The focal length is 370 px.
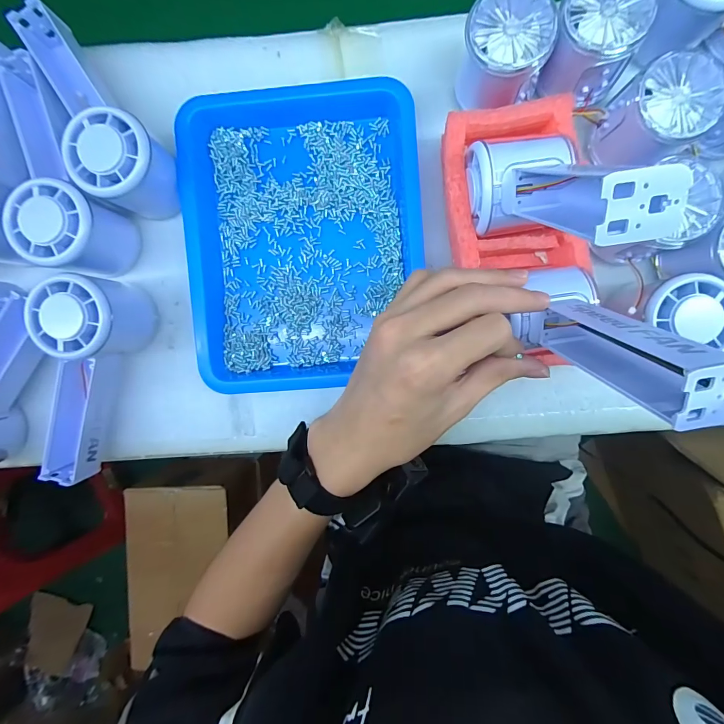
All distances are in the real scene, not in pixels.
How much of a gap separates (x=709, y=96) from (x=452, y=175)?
165 millimetres

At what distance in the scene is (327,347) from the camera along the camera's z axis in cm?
29.8

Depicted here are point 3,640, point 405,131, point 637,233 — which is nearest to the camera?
point 637,233

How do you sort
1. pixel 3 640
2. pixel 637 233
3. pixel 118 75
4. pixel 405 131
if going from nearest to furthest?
pixel 637 233 → pixel 405 131 → pixel 118 75 → pixel 3 640

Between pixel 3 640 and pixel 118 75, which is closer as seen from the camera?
pixel 118 75

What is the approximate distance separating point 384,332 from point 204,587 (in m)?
0.254

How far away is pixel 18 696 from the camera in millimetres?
1071

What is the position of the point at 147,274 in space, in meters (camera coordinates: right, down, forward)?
(-0.175, -0.073, 0.306)

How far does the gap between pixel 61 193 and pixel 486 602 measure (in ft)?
1.323

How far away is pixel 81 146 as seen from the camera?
0.241 meters

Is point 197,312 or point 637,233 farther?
point 197,312

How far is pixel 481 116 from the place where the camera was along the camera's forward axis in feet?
0.760

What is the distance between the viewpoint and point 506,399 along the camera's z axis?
0.293 m

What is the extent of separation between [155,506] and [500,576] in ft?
2.371

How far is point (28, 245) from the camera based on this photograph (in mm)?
250

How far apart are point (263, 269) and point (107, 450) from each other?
0.197 meters

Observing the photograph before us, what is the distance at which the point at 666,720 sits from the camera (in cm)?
18.3

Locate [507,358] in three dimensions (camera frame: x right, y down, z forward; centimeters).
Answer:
(8.6, -0.3, 21.0)

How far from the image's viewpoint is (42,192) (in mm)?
248

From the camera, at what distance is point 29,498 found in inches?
44.27

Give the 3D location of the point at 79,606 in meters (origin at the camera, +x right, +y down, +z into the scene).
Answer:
(-0.796, 0.689, 1.108)

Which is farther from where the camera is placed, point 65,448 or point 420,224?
point 65,448

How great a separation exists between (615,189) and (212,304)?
0.262m
